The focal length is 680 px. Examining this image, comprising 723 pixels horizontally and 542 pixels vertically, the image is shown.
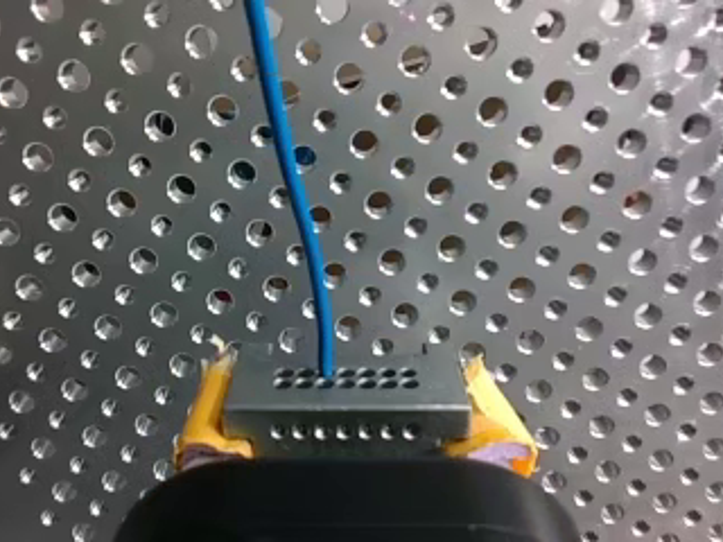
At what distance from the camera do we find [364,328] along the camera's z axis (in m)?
0.235

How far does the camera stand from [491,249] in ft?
0.746

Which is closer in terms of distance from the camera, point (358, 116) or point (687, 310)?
point (358, 116)

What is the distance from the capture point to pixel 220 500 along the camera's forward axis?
7.7cm

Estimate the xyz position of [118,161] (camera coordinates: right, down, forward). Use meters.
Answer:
(-0.076, -0.034, 0.212)

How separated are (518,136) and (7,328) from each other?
181 millimetres

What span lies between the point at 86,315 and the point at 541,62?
0.168 meters

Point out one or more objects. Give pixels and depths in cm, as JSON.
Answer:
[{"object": "connector", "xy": [346, 403], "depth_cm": 11.3}]

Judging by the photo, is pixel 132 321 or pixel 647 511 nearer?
pixel 132 321

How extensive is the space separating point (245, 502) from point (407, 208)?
6.10 inches

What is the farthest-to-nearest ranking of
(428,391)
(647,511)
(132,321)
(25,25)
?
(647,511) > (132,321) > (25,25) > (428,391)

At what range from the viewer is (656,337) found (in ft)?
0.789

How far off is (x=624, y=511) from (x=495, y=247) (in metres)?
0.122

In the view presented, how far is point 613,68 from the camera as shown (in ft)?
0.689

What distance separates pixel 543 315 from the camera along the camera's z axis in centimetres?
23.6

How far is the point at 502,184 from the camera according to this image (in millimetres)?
222

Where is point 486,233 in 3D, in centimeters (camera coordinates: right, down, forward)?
(4.1, -1.2, 22.5)

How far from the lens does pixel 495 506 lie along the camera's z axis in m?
0.077
